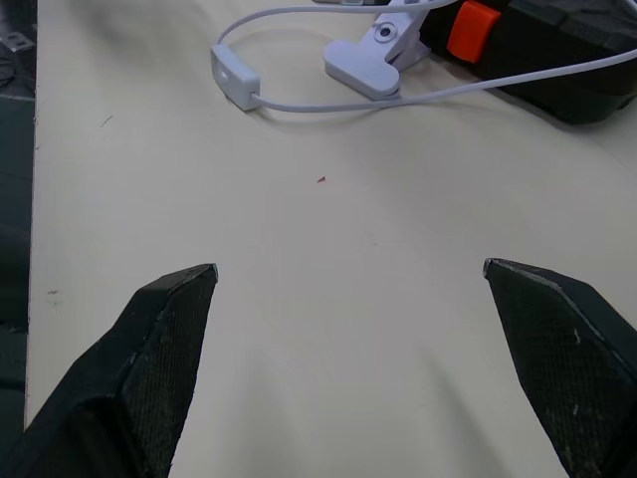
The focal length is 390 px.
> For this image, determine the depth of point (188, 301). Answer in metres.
0.082
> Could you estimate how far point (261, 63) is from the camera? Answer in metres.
0.325
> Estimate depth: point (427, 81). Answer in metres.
0.326
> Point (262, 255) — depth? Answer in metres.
0.211
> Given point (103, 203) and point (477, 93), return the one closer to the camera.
point (103, 203)
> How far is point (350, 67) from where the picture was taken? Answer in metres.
0.307
